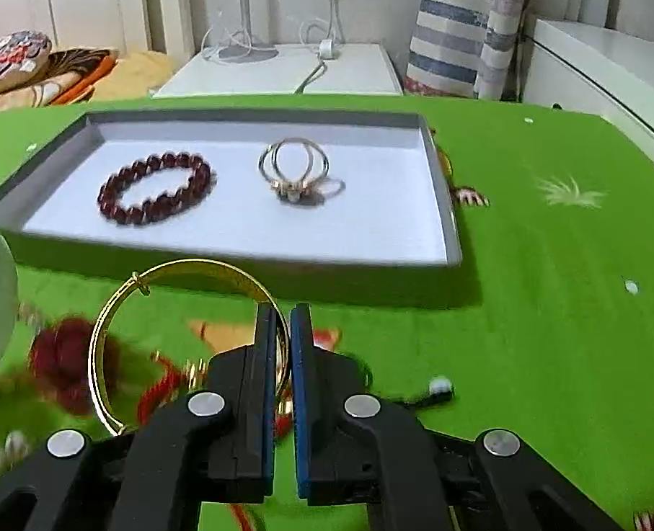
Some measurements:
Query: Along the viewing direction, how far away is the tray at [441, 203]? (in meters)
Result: 0.250 m.
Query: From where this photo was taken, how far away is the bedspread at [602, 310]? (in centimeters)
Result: Looks like 21.6 cm.
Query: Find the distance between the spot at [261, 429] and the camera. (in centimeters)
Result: I'd estimate 7.8 cm.
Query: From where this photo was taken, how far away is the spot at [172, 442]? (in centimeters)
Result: Roughly 6.9 cm from the viewpoint.
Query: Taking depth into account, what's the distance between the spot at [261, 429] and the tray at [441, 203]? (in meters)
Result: ~0.200 m
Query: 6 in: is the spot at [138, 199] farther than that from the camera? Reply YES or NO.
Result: YES.
